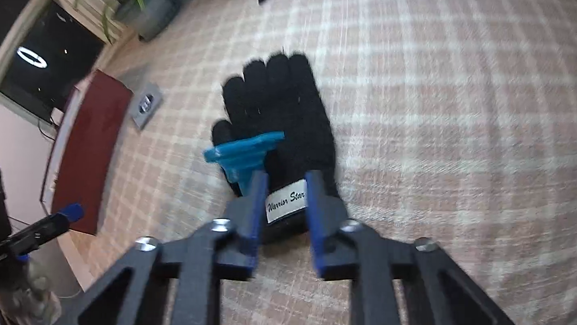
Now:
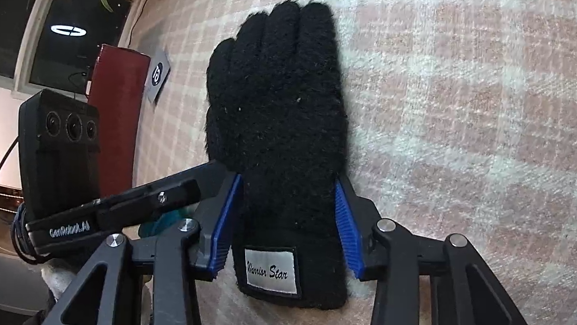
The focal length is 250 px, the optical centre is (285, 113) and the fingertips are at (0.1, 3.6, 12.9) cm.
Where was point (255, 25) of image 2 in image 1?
[257, 65]
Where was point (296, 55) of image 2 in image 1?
[292, 83]
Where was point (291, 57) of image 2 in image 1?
[288, 84]
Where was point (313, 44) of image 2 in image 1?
[302, 77]
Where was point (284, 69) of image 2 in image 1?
[284, 92]
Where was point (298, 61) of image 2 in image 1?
[293, 87]
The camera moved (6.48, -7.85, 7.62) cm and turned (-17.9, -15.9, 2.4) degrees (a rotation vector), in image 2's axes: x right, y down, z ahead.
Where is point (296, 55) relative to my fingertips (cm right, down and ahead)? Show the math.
In image 1: (292, 83)
Lens distortion: small
With the camera's turn undone = (292, 83) rotated by (17.9, 15.9, -2.4) degrees = (365, -9)
Disparity in x = 365 - 296 = 69 px
Pixels from centre = 365 - 285 = 80 px
Depth = (focal length * move right - pixels from centre * move ahead) / disparity = (250 * 6.48 - 80 * 7.62) / 69 = (1620 - 609.6) / 69 = 1010.4 / 69 = 14.6 cm
Right of the camera = (x - centre x) * depth / focal length = (296 - 285) * 14.6 / 250 = 0.6 cm
Down from the camera = (y - centre y) * depth / focal length = (55 - 113) * 14.6 / 250 = -3.4 cm
From the fingertips = (right, down, depth) - fingertips = (0.6, -3.4, 14.6) - (0.1, 3.6, 12.9) = (0.5, -7.0, 1.7) cm
Would closing now pinch that exact spot? no
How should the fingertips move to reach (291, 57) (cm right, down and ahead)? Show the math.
In image 1: (288, 84)
Lens distortion: small
With the camera's turn undone = (288, 84) rotated by (17.9, 15.9, -2.4) degrees = (361, -7)
Disparity in x = 361 - 291 = 70 px
Pixels from centre = 361 - 285 = 76 px
Depth = (focal length * move right - pixels from centre * move ahead) / disparity = (250 * 6.48 - 76 * 7.62) / 70 = (1620 - 579.12) / 70 = 1040.88 / 70 = 14.9 cm
Right of the camera = (x - centre x) * depth / focal length = (291 - 285) * 14.9 / 250 = 0.4 cm
Down from the camera = (y - centre y) * depth / focal length = (57 - 113) * 14.9 / 250 = -3.3 cm
From the fingertips = (right, down, depth) - fingertips = (0.4, -3.3, 14.9) - (0.1, 3.6, 12.9) = (0.3, -6.9, 2.0) cm
Would closing now pinch that exact spot? no
